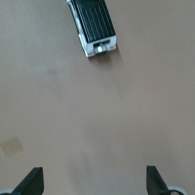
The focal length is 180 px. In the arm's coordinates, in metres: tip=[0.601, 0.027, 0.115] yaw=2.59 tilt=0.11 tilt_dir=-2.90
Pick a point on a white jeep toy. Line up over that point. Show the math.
White jeep toy: pixel (92, 24)
Going straight down, the gripper lands at: (95, 141)
Gap right in the image: about 0.000 m
Gap up in the image: about 0.172 m
Image right, in the arm's axes = (cos(yaw), sin(yaw)) = (cos(2.59), sin(2.59)) = (-0.852, 0.524)
Image up, in the arm's axes = (-sin(yaw), cos(yaw)) = (-0.524, -0.852)
Move = gap right * image right + gap up * image up = 0.000 * (-0.852, 0.524) + 0.172 * (-0.524, -0.852) = (-0.090, -0.147) m
Target = tip + move = (0.601, 0.027) + (-0.090, -0.147) = (0.511, -0.120) m
Distance to move = sqrt((-0.090)^2 + (-0.147)^2) = 0.172 m
Already lined up (within 0.02 m)? 0.172 >= 0.02, so no
